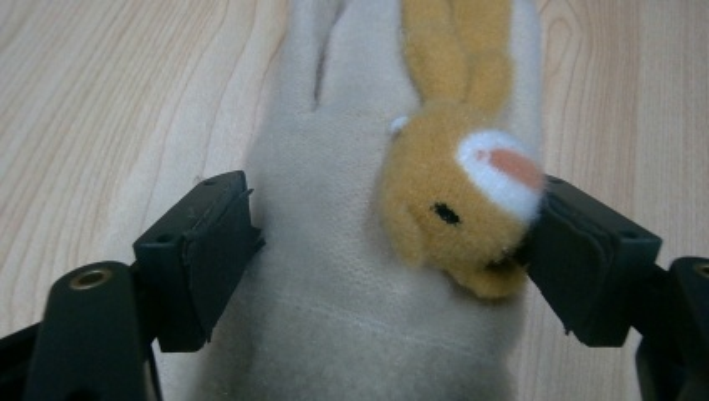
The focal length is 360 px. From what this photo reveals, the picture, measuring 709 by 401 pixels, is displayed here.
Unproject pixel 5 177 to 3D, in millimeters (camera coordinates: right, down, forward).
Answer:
(-123, -8, 127)

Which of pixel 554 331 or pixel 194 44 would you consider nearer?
pixel 554 331

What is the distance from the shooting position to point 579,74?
14.8cm

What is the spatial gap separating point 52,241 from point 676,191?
0.22 meters

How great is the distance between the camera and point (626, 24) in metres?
0.16

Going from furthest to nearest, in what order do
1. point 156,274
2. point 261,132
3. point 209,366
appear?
1. point 261,132
2. point 209,366
3. point 156,274

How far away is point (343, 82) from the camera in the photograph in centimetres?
9.7

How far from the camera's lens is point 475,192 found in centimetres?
7.3

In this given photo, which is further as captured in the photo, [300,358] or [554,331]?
[554,331]

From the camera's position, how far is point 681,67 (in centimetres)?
15.1

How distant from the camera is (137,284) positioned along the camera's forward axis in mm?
68

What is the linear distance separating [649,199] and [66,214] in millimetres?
207

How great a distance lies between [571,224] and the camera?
72 mm

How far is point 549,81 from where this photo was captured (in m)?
0.15

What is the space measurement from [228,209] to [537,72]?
107 mm

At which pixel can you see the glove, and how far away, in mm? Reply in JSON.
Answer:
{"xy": [326, 251], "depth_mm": 79}

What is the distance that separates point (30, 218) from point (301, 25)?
0.368 feet

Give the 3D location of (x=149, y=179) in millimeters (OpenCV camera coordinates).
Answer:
(-73, -8, 129)
